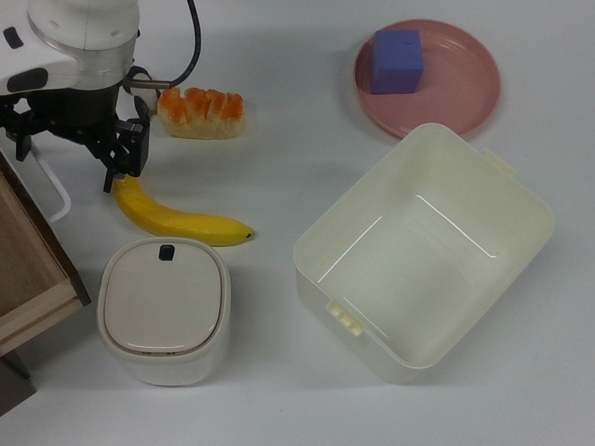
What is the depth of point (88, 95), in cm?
61.5
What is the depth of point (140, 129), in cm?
68.4
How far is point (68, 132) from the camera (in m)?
0.69
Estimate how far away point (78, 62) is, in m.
0.57
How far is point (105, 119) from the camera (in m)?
0.66
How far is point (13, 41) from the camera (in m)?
0.57
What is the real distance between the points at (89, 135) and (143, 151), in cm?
5.8
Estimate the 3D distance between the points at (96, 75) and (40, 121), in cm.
11.9
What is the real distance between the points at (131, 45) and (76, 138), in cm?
13.3
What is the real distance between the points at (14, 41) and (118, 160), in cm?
18.2
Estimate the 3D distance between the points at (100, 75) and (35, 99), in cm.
8.7
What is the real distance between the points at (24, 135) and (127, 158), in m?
0.10
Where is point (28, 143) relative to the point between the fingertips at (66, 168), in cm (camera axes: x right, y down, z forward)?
-3.6, -2.5, -1.1
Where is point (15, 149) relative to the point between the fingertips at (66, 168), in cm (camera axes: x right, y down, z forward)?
-4.7, -1.8, -1.8
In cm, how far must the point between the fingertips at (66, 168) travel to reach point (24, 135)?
6.3
